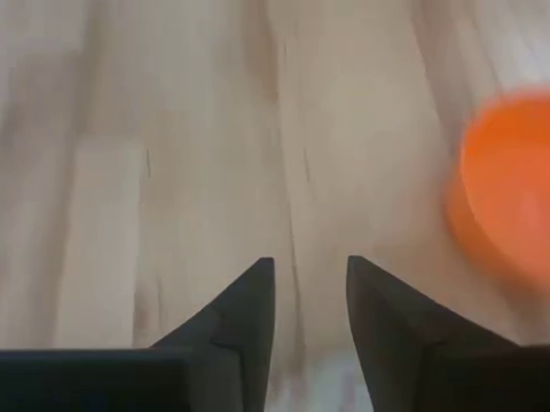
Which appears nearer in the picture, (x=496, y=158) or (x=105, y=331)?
(x=105, y=331)

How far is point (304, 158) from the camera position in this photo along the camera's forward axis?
0.794ft

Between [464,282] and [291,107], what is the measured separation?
0.509 ft

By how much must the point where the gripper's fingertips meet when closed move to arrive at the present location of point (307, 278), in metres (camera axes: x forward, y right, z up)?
(0.106, 0.007, -0.023)

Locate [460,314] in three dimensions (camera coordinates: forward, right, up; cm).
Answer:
(21.0, 10.5, -6.2)

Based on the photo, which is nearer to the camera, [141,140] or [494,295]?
[494,295]

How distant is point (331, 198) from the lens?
23.2 cm

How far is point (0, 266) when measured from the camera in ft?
0.70

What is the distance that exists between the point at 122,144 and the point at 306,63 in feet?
0.46

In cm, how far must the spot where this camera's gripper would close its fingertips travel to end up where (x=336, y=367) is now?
11.4

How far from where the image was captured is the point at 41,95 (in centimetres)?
25.5

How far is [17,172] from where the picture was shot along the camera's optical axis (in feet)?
0.77

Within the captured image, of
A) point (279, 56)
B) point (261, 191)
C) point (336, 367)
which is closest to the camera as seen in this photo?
point (336, 367)

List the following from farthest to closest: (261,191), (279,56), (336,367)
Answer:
1. (279,56)
2. (261,191)
3. (336,367)

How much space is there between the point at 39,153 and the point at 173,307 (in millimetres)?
134

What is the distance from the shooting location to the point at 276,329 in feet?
0.67

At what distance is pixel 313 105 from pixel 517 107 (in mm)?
122

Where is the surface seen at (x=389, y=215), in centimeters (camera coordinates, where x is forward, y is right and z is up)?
(22.9, 7.0, -0.6)

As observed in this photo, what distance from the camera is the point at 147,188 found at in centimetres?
23.2

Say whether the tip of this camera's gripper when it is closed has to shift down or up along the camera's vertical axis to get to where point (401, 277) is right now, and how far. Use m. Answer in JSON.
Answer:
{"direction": "down", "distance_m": 0.022}

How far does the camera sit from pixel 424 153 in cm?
24.5

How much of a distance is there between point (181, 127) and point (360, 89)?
12.6 centimetres

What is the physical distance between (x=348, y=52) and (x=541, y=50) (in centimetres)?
14.8

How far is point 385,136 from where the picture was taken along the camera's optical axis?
0.25 m

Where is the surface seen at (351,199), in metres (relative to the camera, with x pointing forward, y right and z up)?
(0.232, 0.047, 0.004)

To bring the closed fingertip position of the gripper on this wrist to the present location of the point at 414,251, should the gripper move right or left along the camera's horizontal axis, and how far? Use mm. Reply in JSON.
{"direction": "right", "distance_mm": 71}

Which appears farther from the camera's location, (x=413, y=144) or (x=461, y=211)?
(x=413, y=144)
